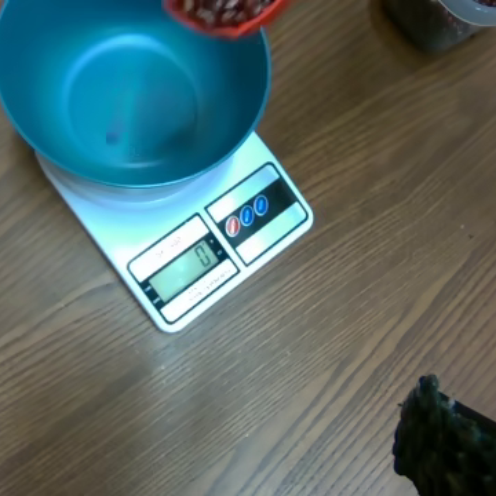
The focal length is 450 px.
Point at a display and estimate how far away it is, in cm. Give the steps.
Pixel: (196, 261)
Opposite edges: (157, 291), (211, 249)
Size in the image = sqrt((211 - 157)^2 + (291 - 249)^2) = 68 px
Actual size ≈ 5.1 cm
Depth = focal length * actual size / size in the image = 450 * 5.1 / 68 = 33.8 cm
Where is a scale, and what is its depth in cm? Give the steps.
Pixel: (186, 236)
Opposite edges: (101, 250), (257, 136)
Size in the image = sqrt((257 - 101)^2 + (250 - 136)^2) = 193 px
Actual size ≈ 15.0 cm
Depth = focal length * actual size / size in the image = 450 * 15.0 / 193 = 35.0 cm
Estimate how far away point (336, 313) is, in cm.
35.8
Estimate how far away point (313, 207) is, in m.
0.373
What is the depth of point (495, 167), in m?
0.406
